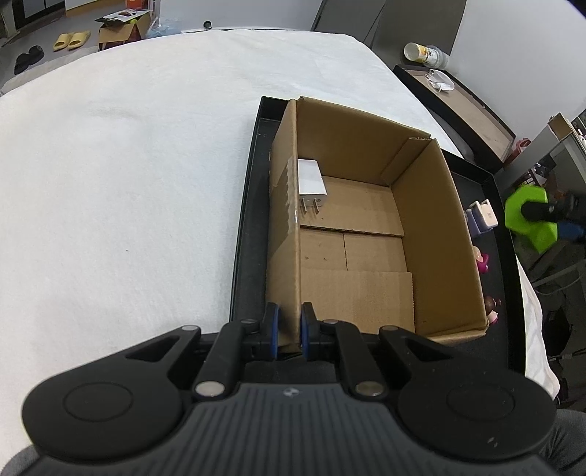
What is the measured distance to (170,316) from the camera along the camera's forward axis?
20.8 centimetres

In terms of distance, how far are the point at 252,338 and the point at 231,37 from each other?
0.553 m

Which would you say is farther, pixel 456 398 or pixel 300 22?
pixel 300 22

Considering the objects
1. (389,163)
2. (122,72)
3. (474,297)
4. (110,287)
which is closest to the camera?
(474,297)

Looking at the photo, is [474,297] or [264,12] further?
[264,12]

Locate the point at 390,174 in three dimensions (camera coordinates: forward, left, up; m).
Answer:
(0.286, -0.112, 0.079)

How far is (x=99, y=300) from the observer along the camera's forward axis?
0.194m

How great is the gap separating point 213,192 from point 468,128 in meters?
0.565

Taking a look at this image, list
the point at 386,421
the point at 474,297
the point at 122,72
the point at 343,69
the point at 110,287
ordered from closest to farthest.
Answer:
the point at 386,421 → the point at 474,297 → the point at 110,287 → the point at 122,72 → the point at 343,69

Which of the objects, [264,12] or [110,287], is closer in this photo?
[110,287]

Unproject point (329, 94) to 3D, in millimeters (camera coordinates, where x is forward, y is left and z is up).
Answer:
(396, -65, 247)

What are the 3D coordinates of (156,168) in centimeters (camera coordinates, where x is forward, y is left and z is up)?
(26.2, 14.4, 8.2)

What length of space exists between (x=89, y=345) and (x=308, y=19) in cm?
183.7

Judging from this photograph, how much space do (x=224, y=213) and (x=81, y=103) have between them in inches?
11.86

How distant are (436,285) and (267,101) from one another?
0.924 ft

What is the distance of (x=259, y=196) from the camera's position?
0.276 metres

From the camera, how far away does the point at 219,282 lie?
0.232 m

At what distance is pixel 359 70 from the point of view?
1.522ft

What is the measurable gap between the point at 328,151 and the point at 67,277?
0.285 metres

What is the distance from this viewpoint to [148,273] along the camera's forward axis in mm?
217

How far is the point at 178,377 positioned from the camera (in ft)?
0.225

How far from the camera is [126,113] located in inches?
11.13

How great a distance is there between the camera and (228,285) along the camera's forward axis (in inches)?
9.16
